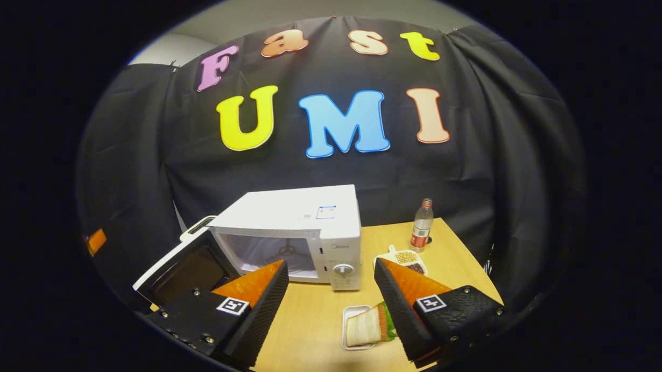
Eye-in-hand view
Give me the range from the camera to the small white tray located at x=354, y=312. about 32.2 cm
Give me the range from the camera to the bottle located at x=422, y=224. about 48.6 cm
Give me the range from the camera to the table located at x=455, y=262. about 40.9 cm
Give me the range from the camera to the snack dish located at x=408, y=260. about 46.6 cm
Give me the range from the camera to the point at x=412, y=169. about 69.4 cm
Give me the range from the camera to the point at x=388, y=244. about 59.7 cm
